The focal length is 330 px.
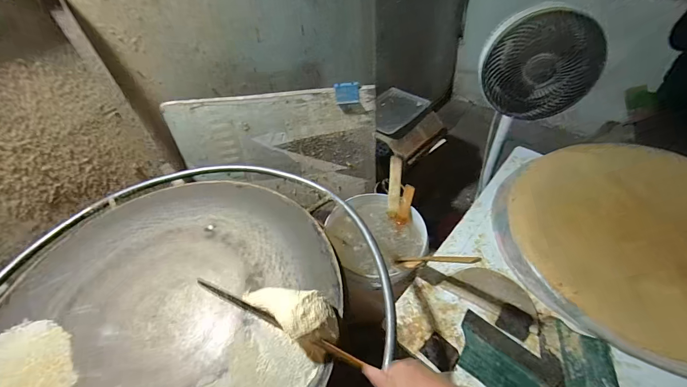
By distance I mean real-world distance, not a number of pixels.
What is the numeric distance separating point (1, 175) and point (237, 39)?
69.4cm

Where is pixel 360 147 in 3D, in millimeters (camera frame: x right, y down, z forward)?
(54, -146, 1029)

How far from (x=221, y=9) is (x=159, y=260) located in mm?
750

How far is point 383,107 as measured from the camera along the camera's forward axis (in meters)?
1.506

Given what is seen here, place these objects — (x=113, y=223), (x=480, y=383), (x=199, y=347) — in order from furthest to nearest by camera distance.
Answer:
1. (x=113, y=223)
2. (x=480, y=383)
3. (x=199, y=347)

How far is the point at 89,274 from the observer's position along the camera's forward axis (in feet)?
2.054

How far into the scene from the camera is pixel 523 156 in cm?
110.3

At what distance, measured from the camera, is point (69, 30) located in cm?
70.7

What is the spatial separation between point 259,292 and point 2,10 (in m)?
0.733

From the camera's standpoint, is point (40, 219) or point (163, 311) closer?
point (163, 311)

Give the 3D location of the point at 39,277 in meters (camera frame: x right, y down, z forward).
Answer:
(-0.600, 0.166, 0.643)

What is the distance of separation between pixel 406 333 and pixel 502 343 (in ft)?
0.665

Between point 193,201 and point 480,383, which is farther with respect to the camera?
point 193,201

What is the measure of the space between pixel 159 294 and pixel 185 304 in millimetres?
63

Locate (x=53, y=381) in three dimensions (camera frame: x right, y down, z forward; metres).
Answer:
(-0.448, 0.290, 0.502)

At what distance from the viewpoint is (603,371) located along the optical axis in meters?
0.637

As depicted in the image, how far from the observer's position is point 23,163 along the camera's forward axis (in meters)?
0.751

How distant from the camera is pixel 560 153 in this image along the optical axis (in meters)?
0.974

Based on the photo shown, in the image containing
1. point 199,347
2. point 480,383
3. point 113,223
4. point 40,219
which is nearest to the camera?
point 199,347

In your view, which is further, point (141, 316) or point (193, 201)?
point (193, 201)

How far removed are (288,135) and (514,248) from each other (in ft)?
2.294

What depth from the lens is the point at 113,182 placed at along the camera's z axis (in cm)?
91.5

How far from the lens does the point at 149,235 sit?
69.0 cm
